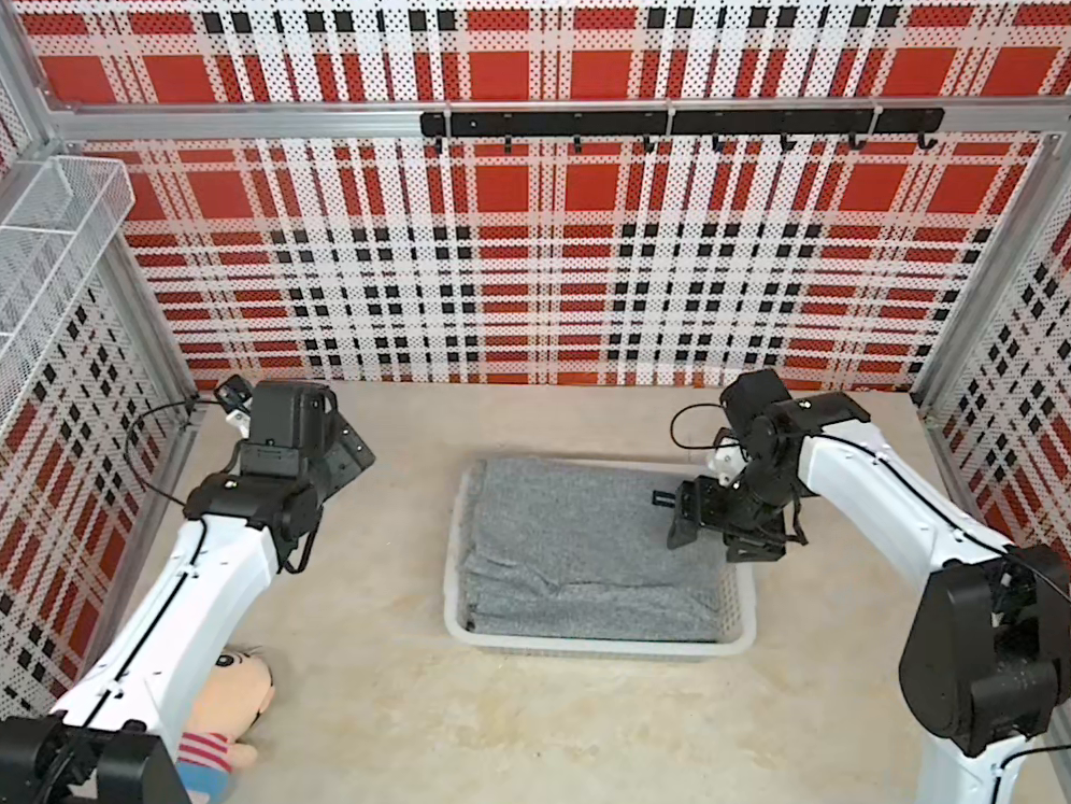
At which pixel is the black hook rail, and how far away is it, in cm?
(505, 126), 89.8 cm
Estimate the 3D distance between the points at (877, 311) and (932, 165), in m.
0.236
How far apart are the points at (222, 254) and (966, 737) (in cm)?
102.2
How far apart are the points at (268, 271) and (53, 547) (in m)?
0.456
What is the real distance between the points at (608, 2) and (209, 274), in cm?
63.9
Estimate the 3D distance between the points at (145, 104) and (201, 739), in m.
0.719
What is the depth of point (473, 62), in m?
0.882
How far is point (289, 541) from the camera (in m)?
0.612
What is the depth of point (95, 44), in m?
0.861
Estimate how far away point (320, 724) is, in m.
0.906
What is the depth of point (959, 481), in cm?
118.5
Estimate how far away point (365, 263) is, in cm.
110.9
